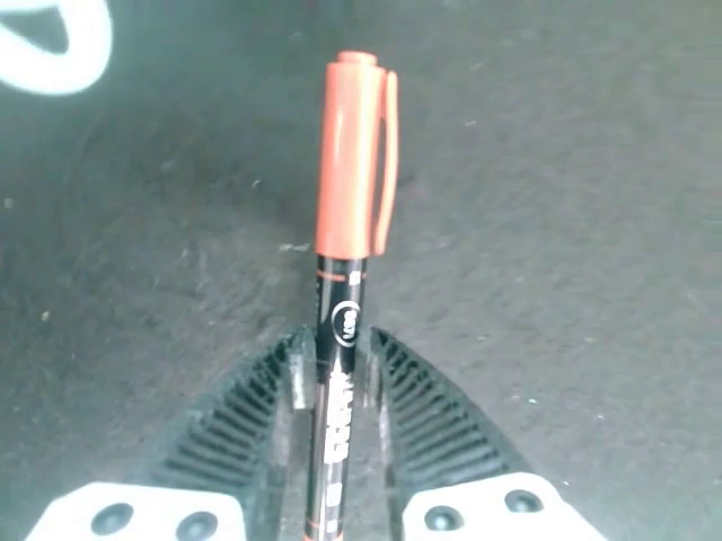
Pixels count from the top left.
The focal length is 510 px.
<question>What's the z-distance of the pen at (351, 159) from the camera?</question>
<answer>~12.2 centimetres</answer>
<question>Which is further off, the surface at (678, 263) or the surface at (199, 223)?</question>
<answer>The surface at (678, 263)</answer>
<question>How far away does the surface at (401, 152) sit from the point where this was shot?</question>
<answer>~17.3 centimetres</answer>
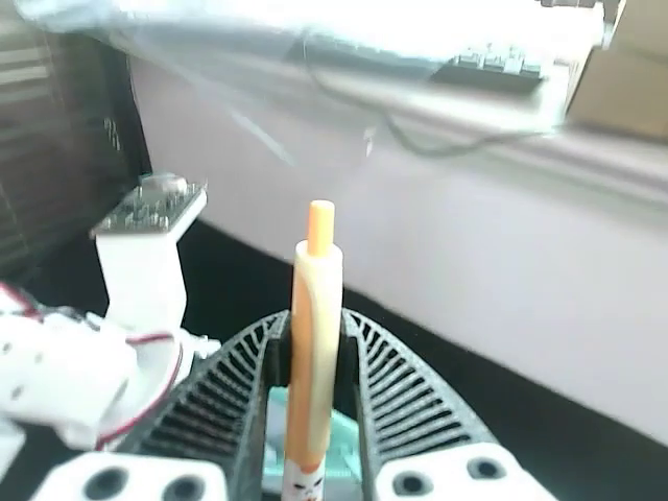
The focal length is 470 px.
<question>What's the z-distance of the surface at (449, 103) from the camera?</question>
<answer>~38.0 centimetres</answer>
<question>Which is further off, the pen at (315, 293) or the surface at (303, 88)?</question>
<answer>The surface at (303, 88)</answer>
<question>How far away does the surface at (335, 343) sit from the point where this was shot?</question>
<answer>~12.5 centimetres</answer>
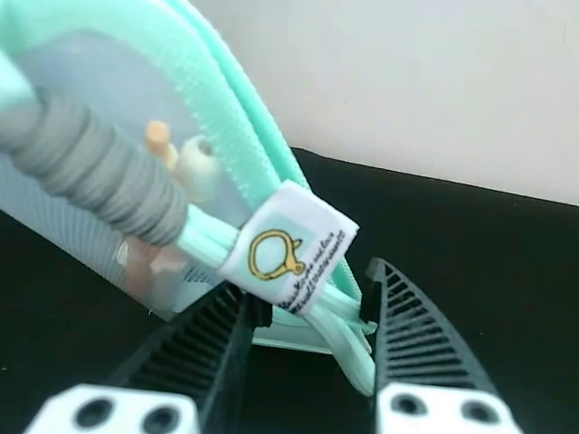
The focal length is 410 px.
<question>What's the z-distance of the surface at (419, 20) from the camera?</question>
<answer>~31.1 centimetres</answer>
<question>Which is further off, the surface at (443, 99) or the surface at (564, 66)?</question>
<answer>The surface at (443, 99)</answer>
<question>How far away does the surface at (545, 225) sit from the point where this was shot?</question>
<answer>~31.1 centimetres</answer>
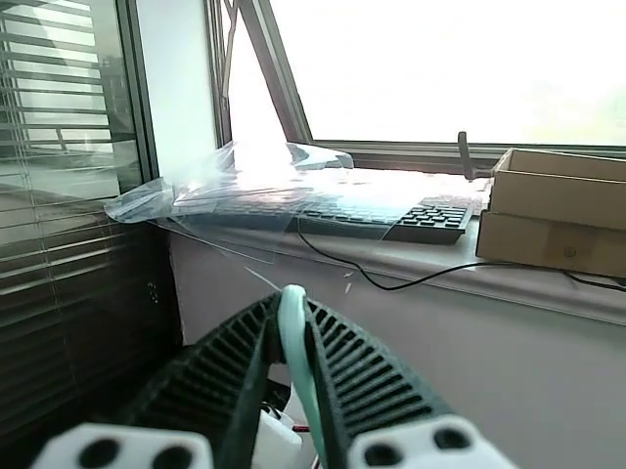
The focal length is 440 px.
<question>What's the z-distance of the surface at (415, 92) from the camera?</question>
<answer>~103.2 centimetres</answer>
<question>Which is further off, the surface at (303, 269) or the plastic sheet at (245, 181)?</question>
<answer>The plastic sheet at (245, 181)</answer>
<question>How far away does the surface at (440, 370) sit from the point where this was shot?</question>
<answer>~60.3 centimetres</answer>
